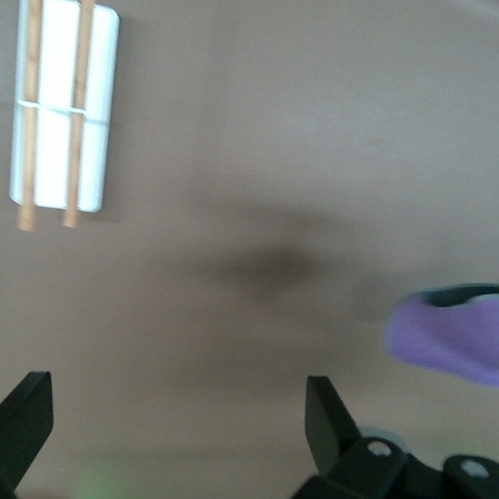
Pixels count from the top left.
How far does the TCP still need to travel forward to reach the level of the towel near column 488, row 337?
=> 0.194 m
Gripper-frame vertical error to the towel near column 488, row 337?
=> 0.040 m down
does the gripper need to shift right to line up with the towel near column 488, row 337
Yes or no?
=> yes
